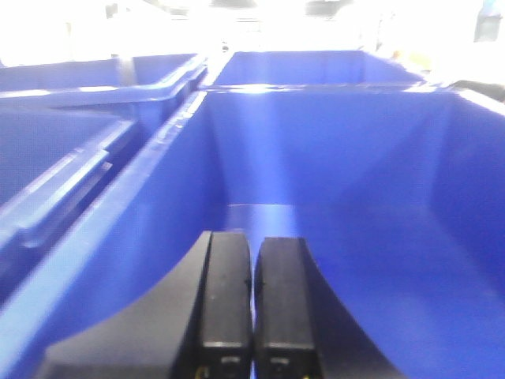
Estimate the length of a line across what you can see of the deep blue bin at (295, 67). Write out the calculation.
Actual span: about 32.6 cm
Opposite edges: (213, 70), (401, 65)
Apparent span = sqrt((401 - 213)^2 + (70 - 65)^2) = 188 px
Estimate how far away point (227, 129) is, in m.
0.538
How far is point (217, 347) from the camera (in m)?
0.076
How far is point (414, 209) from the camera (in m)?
0.541
